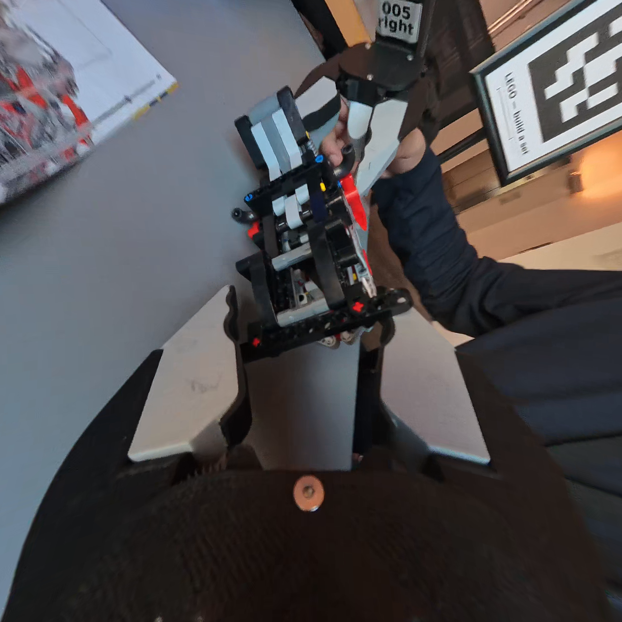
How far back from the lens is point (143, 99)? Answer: 0.15 metres
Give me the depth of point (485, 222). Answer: 4.45 metres
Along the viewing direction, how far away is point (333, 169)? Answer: 0.16 metres
